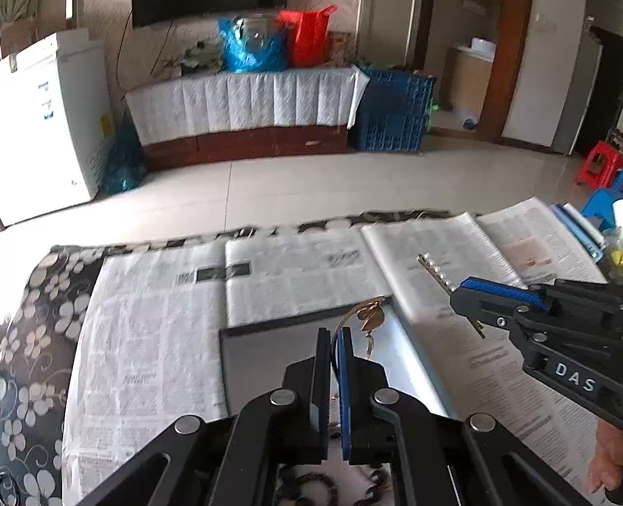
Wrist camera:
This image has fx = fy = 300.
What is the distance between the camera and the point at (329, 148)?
160 cm
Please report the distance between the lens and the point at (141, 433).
21 cm
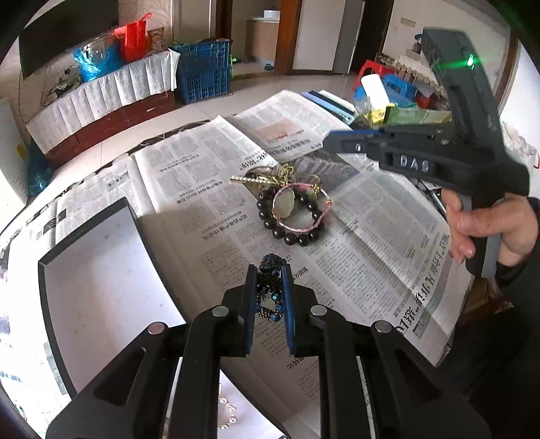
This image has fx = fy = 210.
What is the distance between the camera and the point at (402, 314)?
18 cm
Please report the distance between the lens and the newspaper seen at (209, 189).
27 cm
